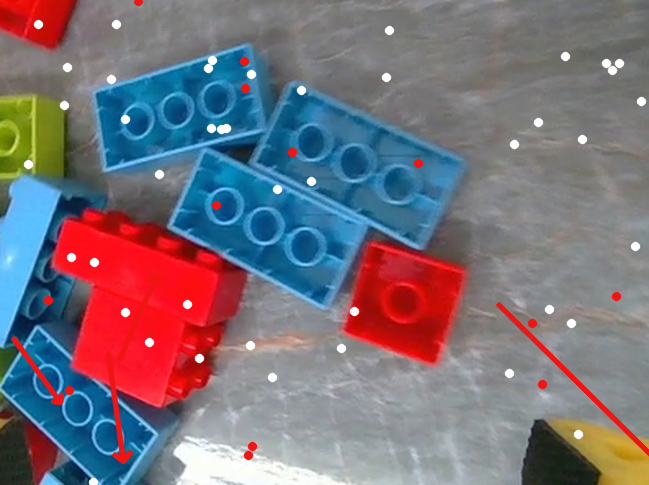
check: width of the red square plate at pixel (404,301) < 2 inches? yes
